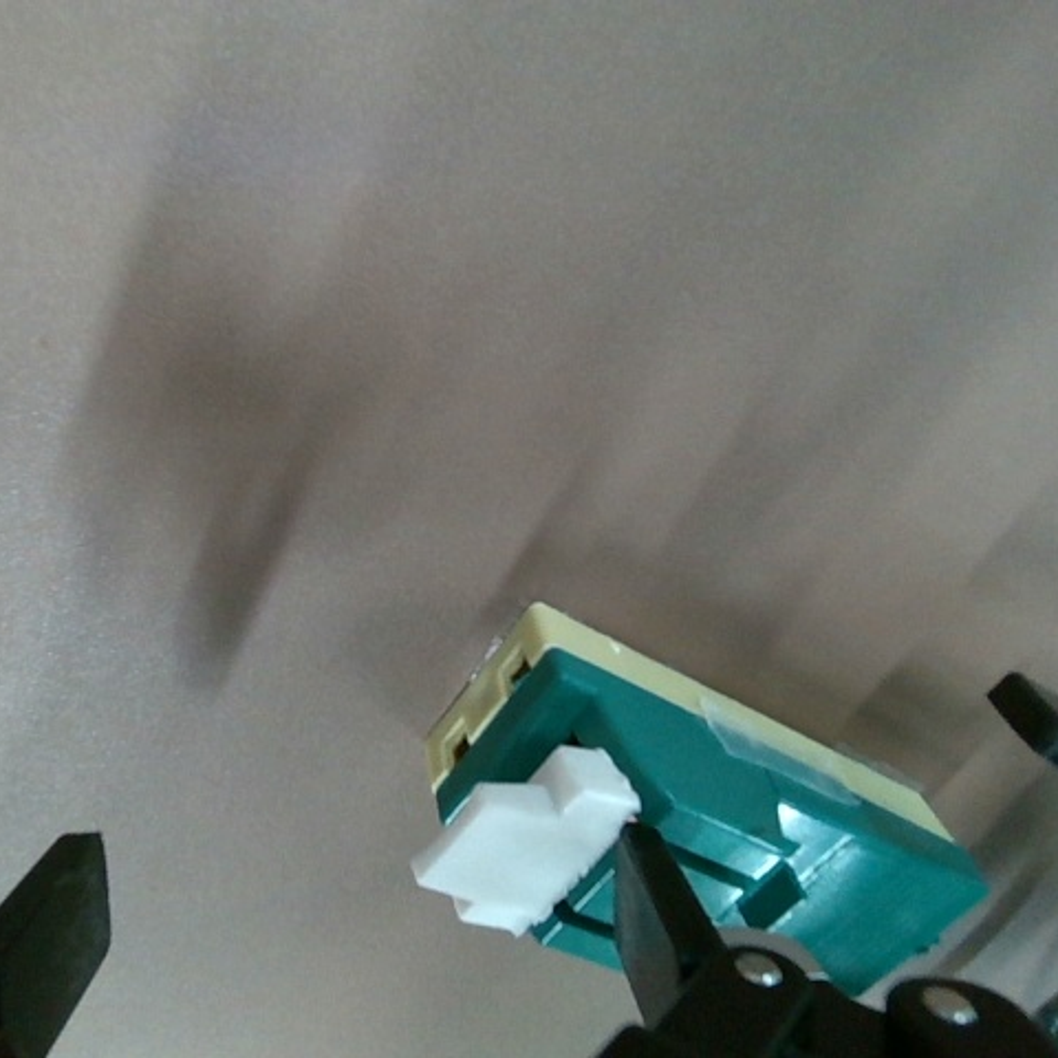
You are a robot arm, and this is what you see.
Q1. What's the real length of the white lever, longest dimension? Use cm. Just the number.
A1. 4.0

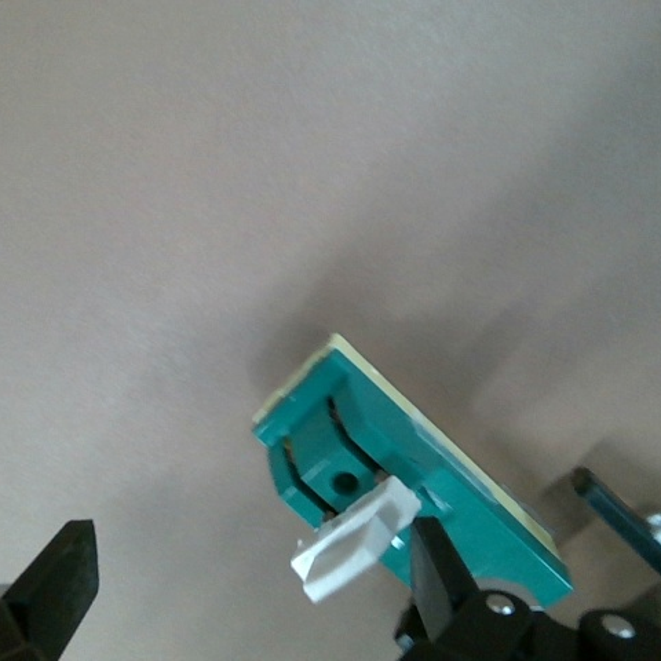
Q2. What's the real length of the lever, longest dimension? Use cm. Just the number.
A2. 4.0

